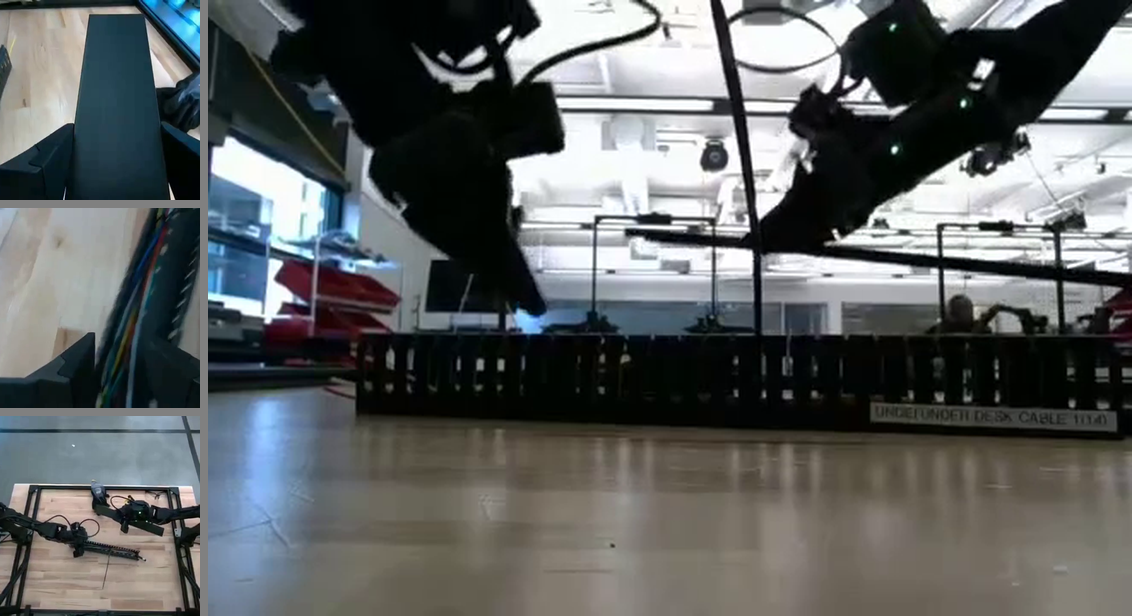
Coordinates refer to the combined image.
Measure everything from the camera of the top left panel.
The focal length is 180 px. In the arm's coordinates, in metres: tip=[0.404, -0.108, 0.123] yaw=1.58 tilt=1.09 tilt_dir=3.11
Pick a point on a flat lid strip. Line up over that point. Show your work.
Flat lid strip: at (116, 95)
Where the gripper would land: (116, 131)
Error right in the image ≈ -0.002 m
Error up in the image ≈ 0.015 m
Image right, in the arm's axes = (cos(yaw), sin(yaw)) = (cos(1.58), sin(1.58)) = (-0.009, 1.000)
Image up, in the arm's axes = (-sin(yaw), cos(yaw)) = (-1.000, -0.009)
Move = error right × image right + error up × image up = -0.002 × (-0.009, 1.000) + 0.015 × (-1.000, -0.009) = (-0.015, -0.002) m
Target = tip + move = (0.404, -0.108) + (-0.015, -0.002) = (0.389, -0.110) m
Length of the move = √((-0.015)² + (-0.002)²) = 0.015 m
Lined up already (within 0.02 m)? 0.015 < 0.02, so yes
